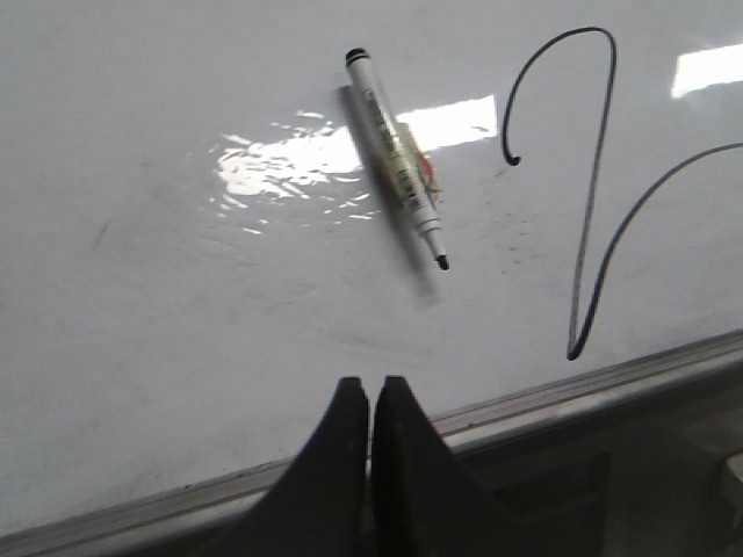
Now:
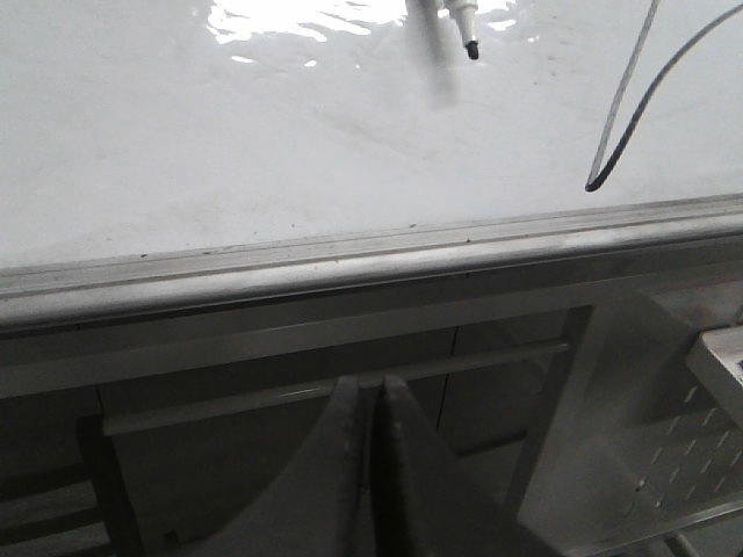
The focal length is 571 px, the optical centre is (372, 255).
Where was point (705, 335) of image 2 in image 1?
[732, 461]
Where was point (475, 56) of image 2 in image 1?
[446, 267]
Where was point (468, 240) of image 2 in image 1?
[470, 424]
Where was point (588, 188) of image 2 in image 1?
[569, 357]
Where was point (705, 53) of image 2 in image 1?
[648, 220]
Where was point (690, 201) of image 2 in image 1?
[666, 352]
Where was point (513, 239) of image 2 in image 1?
[510, 415]
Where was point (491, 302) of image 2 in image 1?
[502, 477]
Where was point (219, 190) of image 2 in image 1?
[246, 415]
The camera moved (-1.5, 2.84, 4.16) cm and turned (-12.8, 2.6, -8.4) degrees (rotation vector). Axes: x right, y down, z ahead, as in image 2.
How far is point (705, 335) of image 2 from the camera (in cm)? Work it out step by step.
Match in image 1: (732, 461)
Lens distortion: small
With the camera's turn undone = (732, 461) rotated by (12.8, -2.6, 8.4) degrees = (655, 366)
Disparity in x = 655 − 705 = -50 px
Pixels from centre = 655 − 372 = 283 px
Depth = (focal length × move right − pixels from centre × move ahead) / disparity = (571 × (-1.5) − 283 × 4.16) / (-50) = (-856.5 − 1177.28) / (-50) = -2033.78 / (-50) = 40.7 cm
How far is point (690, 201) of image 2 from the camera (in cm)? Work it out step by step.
Match in image 1: (666, 352)
Lens distortion: small
With the camera's turn undone = (666, 352) rotated by (12.8, -2.6, 8.4) degrees = (621, 261)
Disparity in x = 621 − 690 = -69 px
Pixels from centre = 621 − 372 = 249 px
Depth = (focal length × move right − pixels from centre × move ahead) / disparity = (571 × (-1.5) − 249 × 4.16) / (-69) = (-856.5 − 1035.84) / (-69) = -1892.34 / (-69) = 27.4 cm
